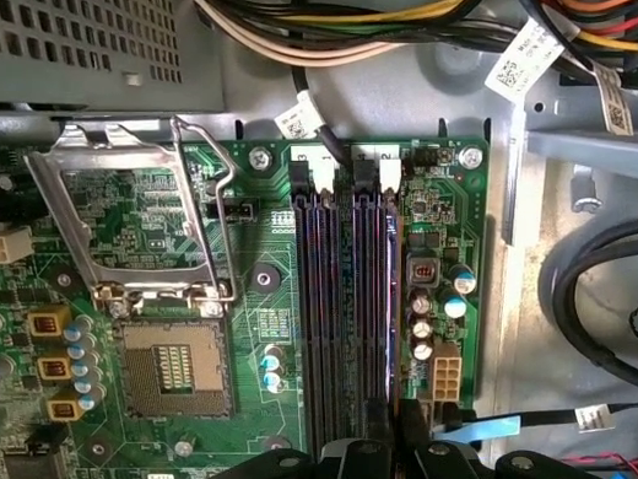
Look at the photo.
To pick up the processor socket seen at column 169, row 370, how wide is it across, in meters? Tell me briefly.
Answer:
Roughly 0.04 m.
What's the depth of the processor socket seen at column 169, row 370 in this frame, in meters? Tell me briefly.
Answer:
0.19 m.
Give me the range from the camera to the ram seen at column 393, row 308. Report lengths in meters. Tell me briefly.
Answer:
I'd say 0.17 m.
